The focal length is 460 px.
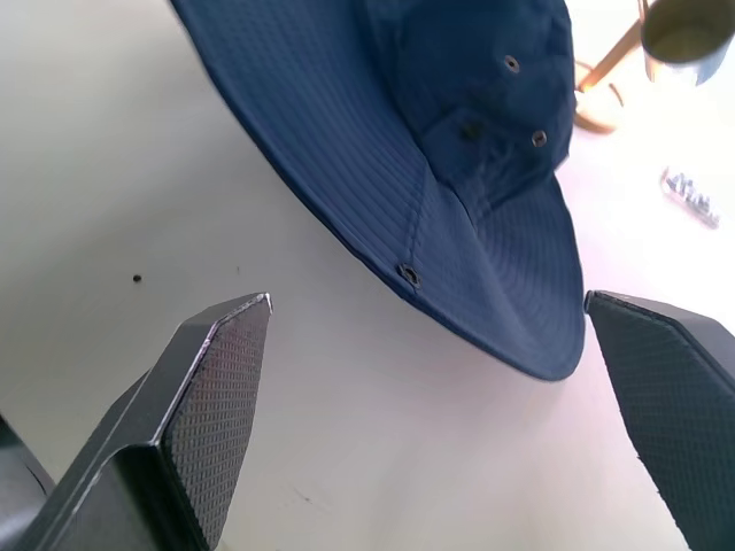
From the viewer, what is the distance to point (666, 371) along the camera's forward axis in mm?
75

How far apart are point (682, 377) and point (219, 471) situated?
75mm

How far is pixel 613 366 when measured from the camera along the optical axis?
0.094 meters

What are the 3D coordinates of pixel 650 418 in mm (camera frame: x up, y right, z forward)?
(-25, 51, 80)

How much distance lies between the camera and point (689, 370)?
69 millimetres

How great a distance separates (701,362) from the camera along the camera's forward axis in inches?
2.64

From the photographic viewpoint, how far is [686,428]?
0.070m

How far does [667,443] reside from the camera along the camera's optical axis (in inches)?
2.94

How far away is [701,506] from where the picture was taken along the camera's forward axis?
0.067 m

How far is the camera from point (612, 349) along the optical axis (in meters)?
0.094

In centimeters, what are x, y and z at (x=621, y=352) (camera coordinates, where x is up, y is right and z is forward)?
(-1.6, 5.2, 9.0)

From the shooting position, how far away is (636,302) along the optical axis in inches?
3.47

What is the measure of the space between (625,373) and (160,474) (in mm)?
84

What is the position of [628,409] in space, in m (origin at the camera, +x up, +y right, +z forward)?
(-0.026, 0.052, 0.088)
